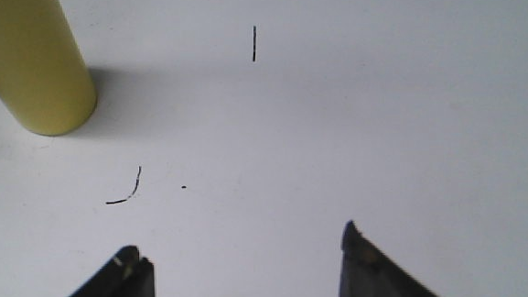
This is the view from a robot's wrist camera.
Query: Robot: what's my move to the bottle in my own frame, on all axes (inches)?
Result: left by 4.8, up by 2.0, forward by 5.7
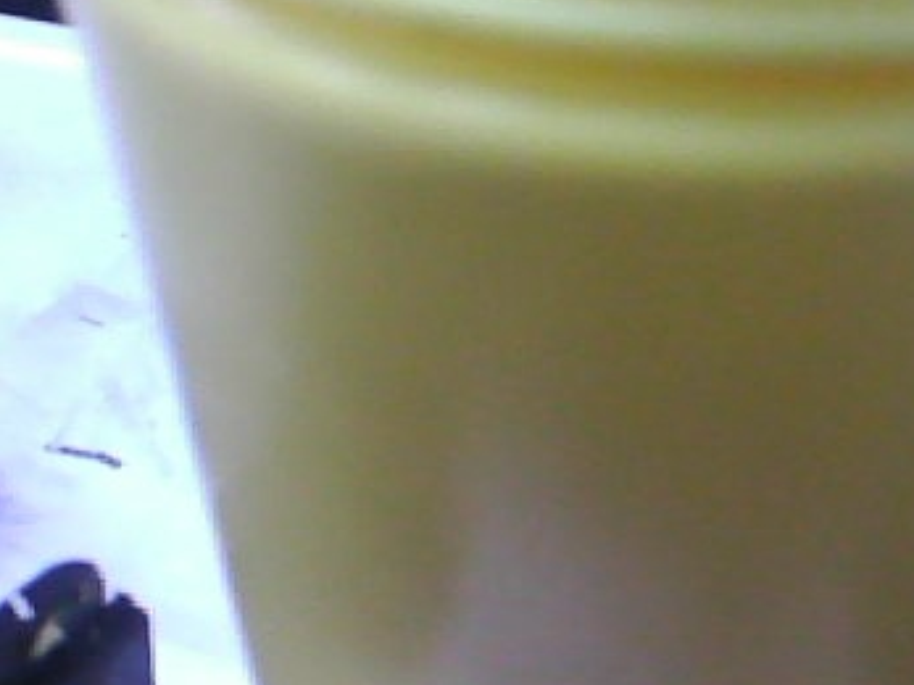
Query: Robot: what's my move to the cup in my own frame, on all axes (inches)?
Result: right by 0.3, up by 2.0, back by 0.7
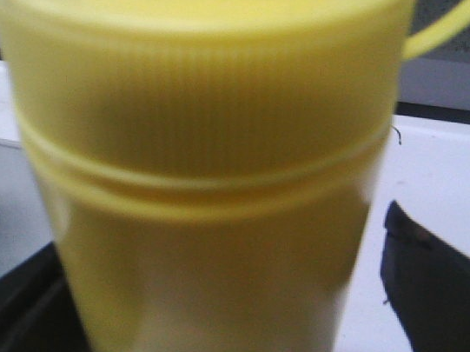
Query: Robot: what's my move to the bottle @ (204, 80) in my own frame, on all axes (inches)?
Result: left by 0.4, up by 1.6, forward by 1.1
